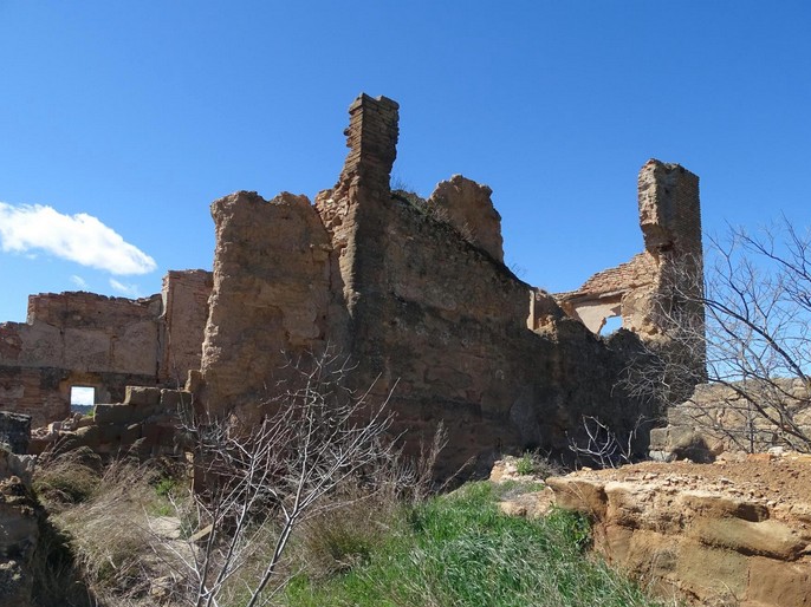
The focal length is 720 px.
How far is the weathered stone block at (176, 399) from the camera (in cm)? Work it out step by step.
Edge pixels: (159, 401), (192, 401)
Physical size ≈ 36.6 cm
Size in the image = 192 - 159 = 33 px
Depth = focal length × physical size / size in the image = 720 × 36.6 / 33 = 798.5 cm
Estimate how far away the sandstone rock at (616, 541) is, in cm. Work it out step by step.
Edge pixels: (613, 524), (613, 562)
Physical size ≈ 22.4 cm
Size in the image = 562 - 524 = 38 px
Depth = focal length × physical size / size in the image = 720 × 22.4 / 38 = 424.4 cm
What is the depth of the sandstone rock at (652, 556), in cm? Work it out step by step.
Edge pixels: (627, 554), (678, 554)
Physical size ≈ 28.2 cm
Size in the image = 678 - 627 = 51 px
Depth = focal length × physical size / size in the image = 720 × 28.2 / 51 = 398.1 cm
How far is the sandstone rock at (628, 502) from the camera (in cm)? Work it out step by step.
Edge pixels: (605, 491), (651, 491)
Physical size ≈ 27.4 cm
Size in the image = 651 - 605 = 46 px
Depth = focal length × physical size / size in the image = 720 × 27.4 / 46 = 428.9 cm
